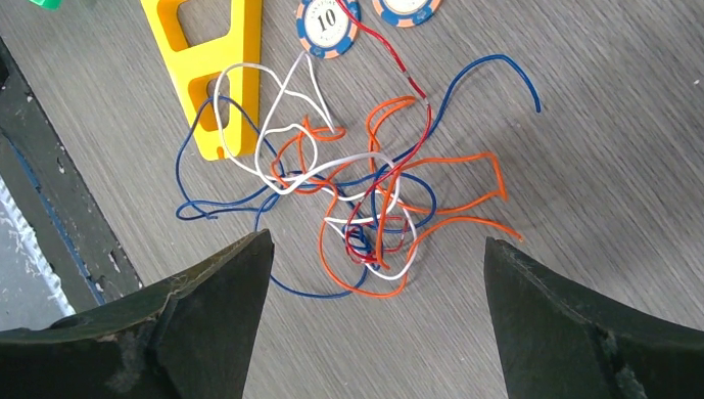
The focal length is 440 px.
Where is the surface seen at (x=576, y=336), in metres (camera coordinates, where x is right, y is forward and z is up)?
(0.040, 0.076, -0.024)

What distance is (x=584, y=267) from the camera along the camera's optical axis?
0.654 ft

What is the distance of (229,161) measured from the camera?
30.2 cm

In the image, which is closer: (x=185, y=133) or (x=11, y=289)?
(x=185, y=133)

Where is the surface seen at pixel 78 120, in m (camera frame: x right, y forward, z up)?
(-0.226, 0.380, 0.066)

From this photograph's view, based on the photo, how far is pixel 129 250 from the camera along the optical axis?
37.9 centimetres

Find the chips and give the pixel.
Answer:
[327,20]

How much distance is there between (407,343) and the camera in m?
0.257

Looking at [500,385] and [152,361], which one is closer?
[152,361]

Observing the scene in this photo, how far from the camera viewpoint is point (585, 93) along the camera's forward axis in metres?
0.186

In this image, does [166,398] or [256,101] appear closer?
[166,398]

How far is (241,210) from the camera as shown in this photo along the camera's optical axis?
1.001ft

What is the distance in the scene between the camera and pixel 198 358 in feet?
0.317

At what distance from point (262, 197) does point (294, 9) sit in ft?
0.385

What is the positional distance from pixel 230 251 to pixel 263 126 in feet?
0.539

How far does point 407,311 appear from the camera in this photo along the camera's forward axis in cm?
25.3

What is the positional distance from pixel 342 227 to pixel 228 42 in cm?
12.7

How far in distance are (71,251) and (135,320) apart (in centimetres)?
40.3
